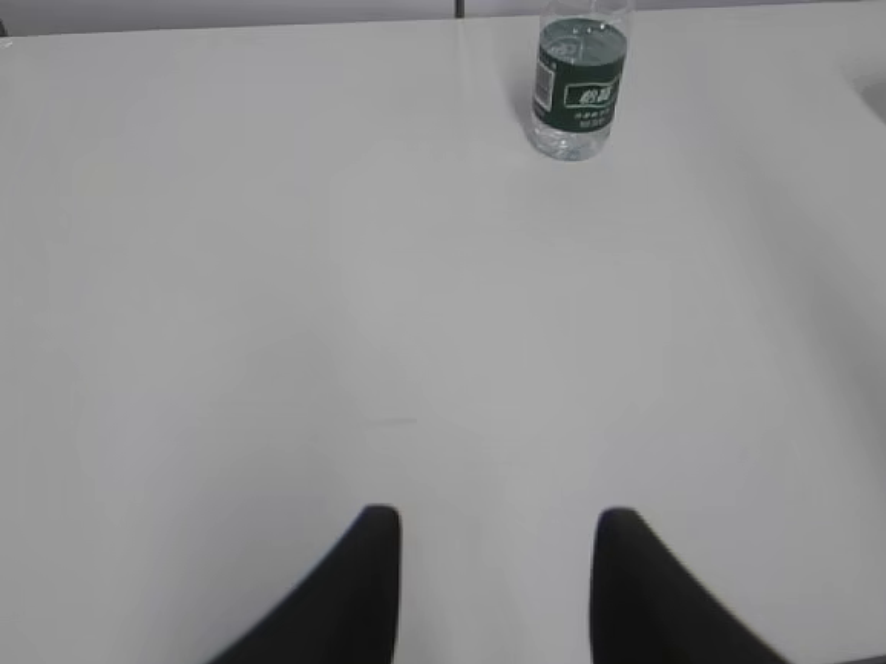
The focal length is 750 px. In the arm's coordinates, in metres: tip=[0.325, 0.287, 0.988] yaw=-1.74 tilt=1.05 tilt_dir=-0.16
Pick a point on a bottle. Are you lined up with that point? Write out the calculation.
Bottle: at (578, 85)
Spot straight below the gripper: below the picture
Gap right in the picture ≈ 0.053 m
Gap up in the picture ≈ 0.407 m
Picture right, in the arm's axes = (cos(yaw), sin(yaw)) = (cos(-1.74), sin(-1.74)) = (-0.168, -0.986)
Picture up, in the arm's axes = (-sin(yaw), cos(yaw)) = (0.986, -0.168)
Move = gap right × picture right + gap up × picture up = 0.053 × (-0.168, -0.986) + 0.407 × (0.986, -0.168) = (0.392, -0.121) m
Goal = tip + move = (0.325, 0.287) + (0.392, -0.121) = (0.717, 0.166) m
Length of the move = √(0.392² + (-0.121)²) = 0.410 m
Lined up (within 0.02 m)? 0.410 ≥ 0.02, so no
